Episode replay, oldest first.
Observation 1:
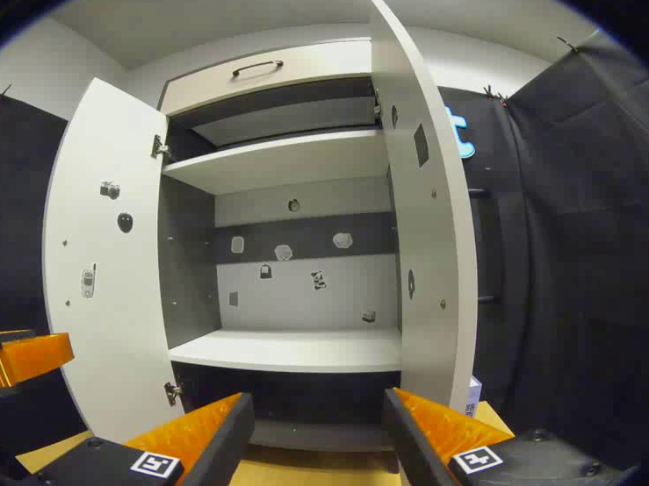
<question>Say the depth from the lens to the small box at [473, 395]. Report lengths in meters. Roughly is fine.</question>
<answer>Approx. 0.41 m.</answer>
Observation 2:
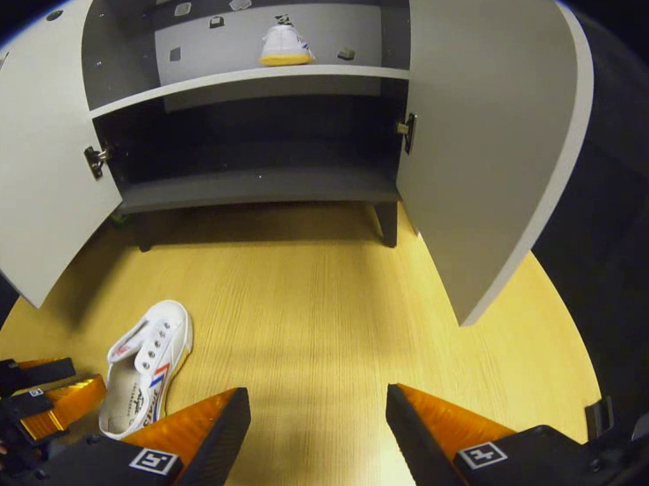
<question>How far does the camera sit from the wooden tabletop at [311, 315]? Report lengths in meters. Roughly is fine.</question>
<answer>Approx. 0.37 m.</answer>
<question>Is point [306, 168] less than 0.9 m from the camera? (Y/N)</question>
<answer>Y.</answer>
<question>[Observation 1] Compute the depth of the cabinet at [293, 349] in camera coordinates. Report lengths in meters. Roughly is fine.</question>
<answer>Approx. 0.52 m.</answer>
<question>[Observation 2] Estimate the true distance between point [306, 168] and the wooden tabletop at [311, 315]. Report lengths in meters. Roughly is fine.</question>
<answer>Approx. 0.27 m.</answer>
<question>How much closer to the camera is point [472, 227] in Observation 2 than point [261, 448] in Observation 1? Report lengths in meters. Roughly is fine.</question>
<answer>0.30 m.</answer>
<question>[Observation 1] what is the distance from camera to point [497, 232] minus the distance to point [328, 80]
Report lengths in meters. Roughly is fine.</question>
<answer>Approx. 0.42 m.</answer>
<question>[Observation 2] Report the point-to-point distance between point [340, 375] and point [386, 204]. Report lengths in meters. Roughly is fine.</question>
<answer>Approx. 0.30 m.</answer>
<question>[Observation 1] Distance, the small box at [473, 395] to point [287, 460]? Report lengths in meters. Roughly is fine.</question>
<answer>Approx. 0.45 m.</answer>
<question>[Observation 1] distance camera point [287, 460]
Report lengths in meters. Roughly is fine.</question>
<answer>Approx. 0.46 m.</answer>
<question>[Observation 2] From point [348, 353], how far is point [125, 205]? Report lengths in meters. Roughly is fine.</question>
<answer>Approx. 0.44 m.</answer>
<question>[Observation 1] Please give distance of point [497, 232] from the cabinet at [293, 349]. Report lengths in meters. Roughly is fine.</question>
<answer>Approx. 0.84 m.</answer>
